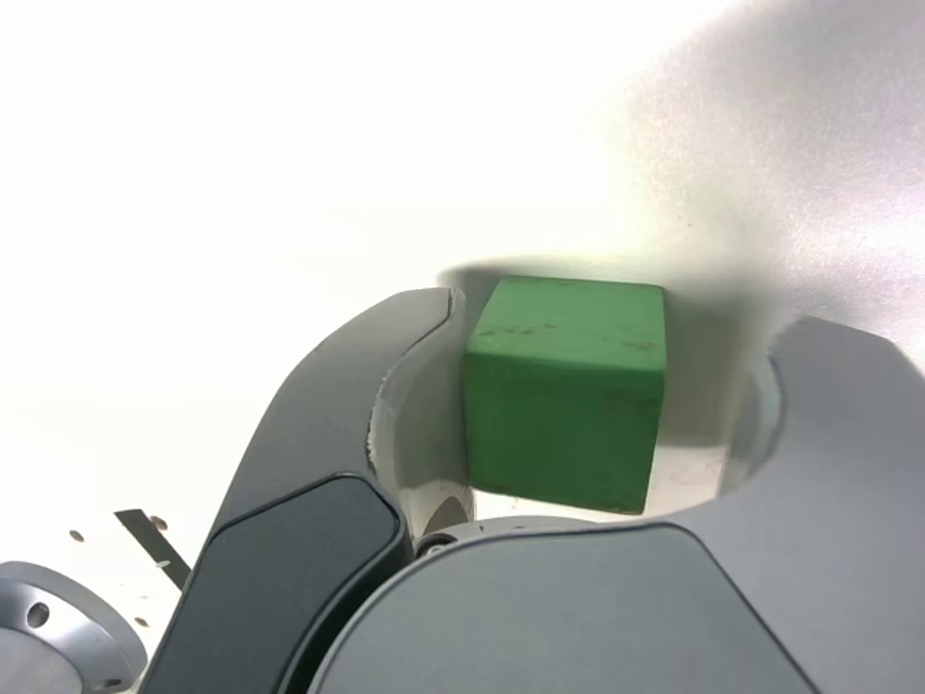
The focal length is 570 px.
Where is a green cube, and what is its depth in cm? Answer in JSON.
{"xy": [567, 392], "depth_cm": 11.3}
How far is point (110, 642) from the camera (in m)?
0.312
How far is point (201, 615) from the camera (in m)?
0.060
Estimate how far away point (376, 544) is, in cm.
6.5
